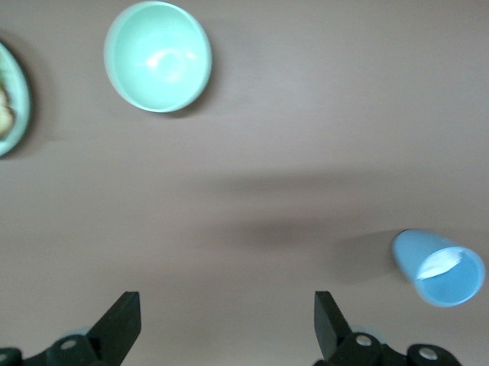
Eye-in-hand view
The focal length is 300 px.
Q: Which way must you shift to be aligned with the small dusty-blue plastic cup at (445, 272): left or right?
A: Right.
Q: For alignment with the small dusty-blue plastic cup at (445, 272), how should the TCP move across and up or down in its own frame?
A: Right: 295 mm / down: 84 mm.
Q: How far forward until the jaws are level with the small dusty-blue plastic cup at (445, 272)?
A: 251 mm.
